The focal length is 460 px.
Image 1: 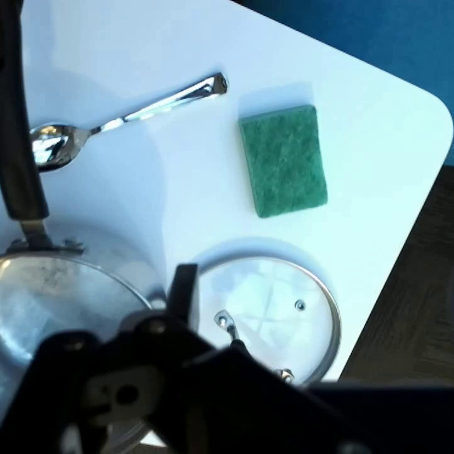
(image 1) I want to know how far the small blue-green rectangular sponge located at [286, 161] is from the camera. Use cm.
38.4 centimeters.
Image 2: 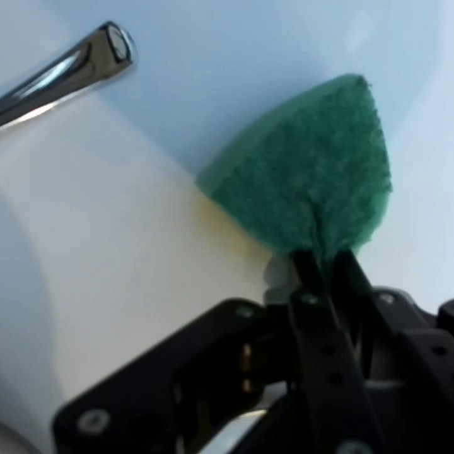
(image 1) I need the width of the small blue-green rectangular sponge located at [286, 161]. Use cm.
6.3 centimeters.
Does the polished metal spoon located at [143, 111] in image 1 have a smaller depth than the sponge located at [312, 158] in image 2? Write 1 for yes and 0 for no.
0
